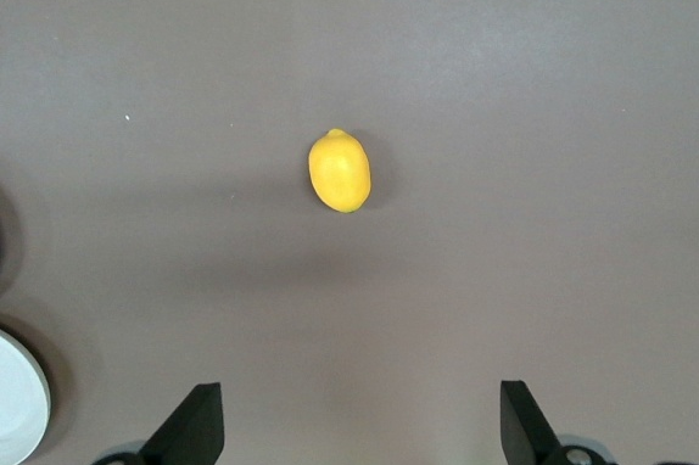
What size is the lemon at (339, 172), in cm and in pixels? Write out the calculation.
Actual span ≈ 9.0 cm
Edge pixels: (335, 129), (343, 212)
Apparent span = √((343 − 335)² + (212 − 129)²) = 83 px
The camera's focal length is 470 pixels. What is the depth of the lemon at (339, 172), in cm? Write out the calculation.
Distance = focal length × actual span / apparent span = 470 × 9.0 / 83 = 51.0 cm
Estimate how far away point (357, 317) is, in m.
0.587
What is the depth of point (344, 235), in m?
0.562
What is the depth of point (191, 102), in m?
0.526
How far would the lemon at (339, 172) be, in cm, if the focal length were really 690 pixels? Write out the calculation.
Distance = focal length × actual span / apparent span = 690 × 9.0 / 83 = 74.8 cm
